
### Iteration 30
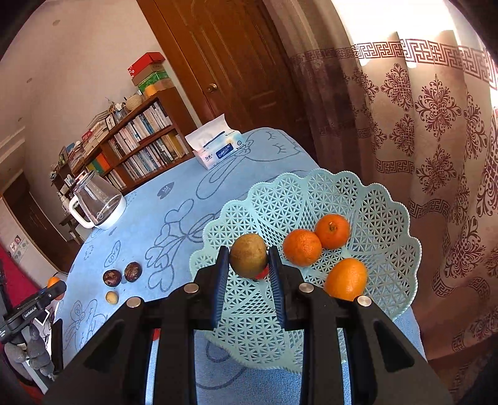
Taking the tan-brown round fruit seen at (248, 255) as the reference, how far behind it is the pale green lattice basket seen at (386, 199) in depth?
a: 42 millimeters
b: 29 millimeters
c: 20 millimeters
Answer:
a
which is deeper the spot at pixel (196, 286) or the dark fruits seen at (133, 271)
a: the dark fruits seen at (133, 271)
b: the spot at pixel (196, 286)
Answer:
a
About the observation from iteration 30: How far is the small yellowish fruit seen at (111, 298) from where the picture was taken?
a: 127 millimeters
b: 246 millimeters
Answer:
b
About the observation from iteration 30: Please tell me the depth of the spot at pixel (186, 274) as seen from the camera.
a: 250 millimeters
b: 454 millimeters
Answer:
a

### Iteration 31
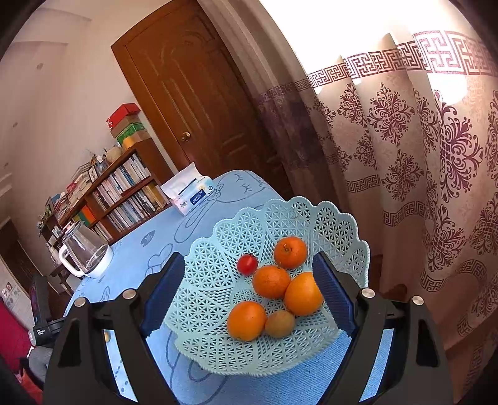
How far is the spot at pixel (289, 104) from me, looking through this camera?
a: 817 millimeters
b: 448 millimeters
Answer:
a
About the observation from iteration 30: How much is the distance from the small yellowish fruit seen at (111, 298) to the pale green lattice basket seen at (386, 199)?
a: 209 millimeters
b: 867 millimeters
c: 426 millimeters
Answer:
c
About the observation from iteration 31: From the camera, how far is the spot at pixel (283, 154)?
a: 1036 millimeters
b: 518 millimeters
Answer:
a
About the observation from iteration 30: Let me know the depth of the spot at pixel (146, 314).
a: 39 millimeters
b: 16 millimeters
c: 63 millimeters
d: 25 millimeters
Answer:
c
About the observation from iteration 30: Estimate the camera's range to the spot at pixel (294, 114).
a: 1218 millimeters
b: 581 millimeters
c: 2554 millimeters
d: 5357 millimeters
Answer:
a
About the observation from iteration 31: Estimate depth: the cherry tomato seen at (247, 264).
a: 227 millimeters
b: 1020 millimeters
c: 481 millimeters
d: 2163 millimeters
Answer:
a
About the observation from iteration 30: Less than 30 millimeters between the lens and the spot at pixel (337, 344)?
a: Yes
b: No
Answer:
b
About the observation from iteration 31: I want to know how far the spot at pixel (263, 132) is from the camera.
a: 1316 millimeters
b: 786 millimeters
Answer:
a
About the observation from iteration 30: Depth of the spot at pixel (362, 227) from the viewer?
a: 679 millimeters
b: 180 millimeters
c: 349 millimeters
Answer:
b
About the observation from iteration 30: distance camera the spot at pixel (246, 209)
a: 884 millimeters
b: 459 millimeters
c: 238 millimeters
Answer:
c
